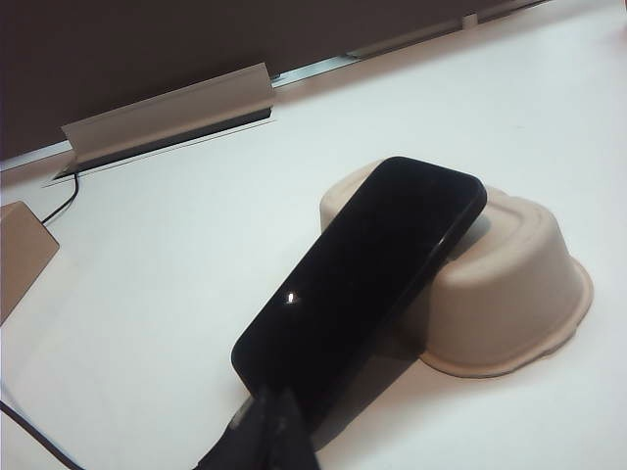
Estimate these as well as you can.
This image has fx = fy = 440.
Give your best guess for how wide the upturned beige bowl is. 7.4 cm
Which of the upturned beige bowl and the white table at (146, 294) is at the greater distance from the camera? It's the white table.
Could you estimate how far the black phone is from the camera? It's 23.2 cm away.
